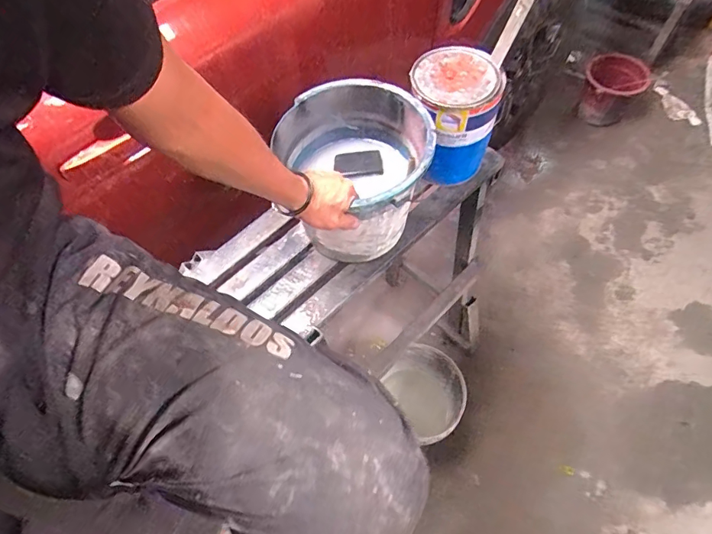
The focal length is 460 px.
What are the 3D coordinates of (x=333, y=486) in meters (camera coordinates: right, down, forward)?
(-0.014, 0.137, 0.281)

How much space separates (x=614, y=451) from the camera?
1.63 meters

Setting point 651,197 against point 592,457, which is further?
point 651,197

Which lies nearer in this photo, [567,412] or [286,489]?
[286,489]

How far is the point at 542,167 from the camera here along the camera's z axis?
2087mm

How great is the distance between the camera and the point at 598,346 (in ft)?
5.98

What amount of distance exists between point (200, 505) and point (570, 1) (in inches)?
73.20

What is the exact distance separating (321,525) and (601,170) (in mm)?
2354

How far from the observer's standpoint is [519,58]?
1825 millimetres

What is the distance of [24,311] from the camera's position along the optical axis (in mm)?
313

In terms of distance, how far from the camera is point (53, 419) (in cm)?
32.3

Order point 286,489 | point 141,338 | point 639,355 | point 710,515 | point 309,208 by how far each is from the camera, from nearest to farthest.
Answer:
point 286,489
point 141,338
point 309,208
point 710,515
point 639,355

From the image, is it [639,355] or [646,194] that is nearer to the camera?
[639,355]

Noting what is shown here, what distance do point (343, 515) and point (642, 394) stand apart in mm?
1829

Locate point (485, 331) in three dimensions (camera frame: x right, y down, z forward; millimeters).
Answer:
(512, 258, 1835)

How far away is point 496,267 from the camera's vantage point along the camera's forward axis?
195.4 cm

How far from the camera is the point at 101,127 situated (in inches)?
31.09

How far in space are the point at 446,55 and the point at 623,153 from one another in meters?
1.77

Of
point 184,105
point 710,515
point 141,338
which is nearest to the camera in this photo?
point 141,338

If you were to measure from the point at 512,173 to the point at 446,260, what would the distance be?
49.9cm

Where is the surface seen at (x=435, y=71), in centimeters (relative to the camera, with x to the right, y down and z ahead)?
(14.2, -35.3, 86.2)

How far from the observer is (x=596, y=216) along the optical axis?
2088mm

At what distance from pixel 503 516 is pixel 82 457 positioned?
159.3cm
